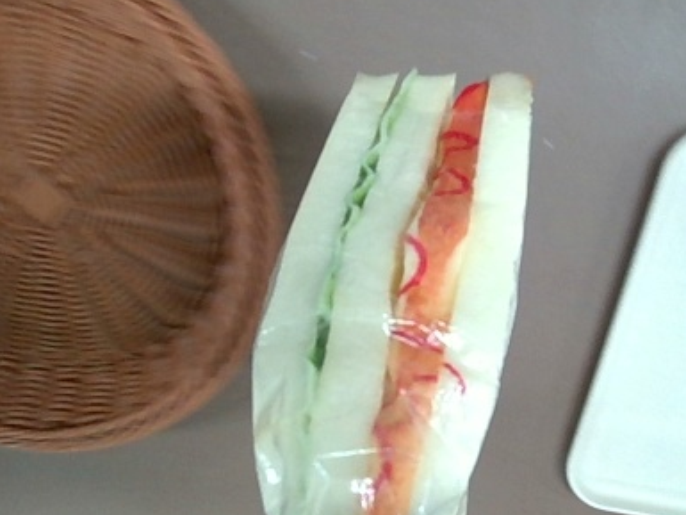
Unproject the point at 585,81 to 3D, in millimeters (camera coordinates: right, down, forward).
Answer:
(139, -101, 389)

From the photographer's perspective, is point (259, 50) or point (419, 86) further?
point (259, 50)

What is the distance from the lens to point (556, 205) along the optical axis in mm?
411

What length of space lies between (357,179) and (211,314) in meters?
0.289

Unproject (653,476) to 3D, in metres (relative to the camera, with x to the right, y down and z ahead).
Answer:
(0.214, 0.151, 0.450)

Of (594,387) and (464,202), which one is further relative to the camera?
(594,387)

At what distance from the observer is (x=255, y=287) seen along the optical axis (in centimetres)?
38.8

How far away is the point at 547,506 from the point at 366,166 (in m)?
0.396

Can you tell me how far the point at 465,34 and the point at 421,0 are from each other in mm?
31

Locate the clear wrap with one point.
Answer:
[285, 441]

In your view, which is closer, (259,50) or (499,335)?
(499,335)

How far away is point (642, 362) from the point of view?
1.403ft

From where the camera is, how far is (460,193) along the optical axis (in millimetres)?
144

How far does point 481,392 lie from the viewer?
0.409ft

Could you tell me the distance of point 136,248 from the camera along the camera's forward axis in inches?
17.07

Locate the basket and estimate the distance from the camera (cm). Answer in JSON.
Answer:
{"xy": [36, 200], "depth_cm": 43.2}

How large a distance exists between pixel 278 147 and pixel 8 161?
0.158m

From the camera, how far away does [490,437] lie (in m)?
0.458

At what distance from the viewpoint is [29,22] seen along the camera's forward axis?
0.403 m
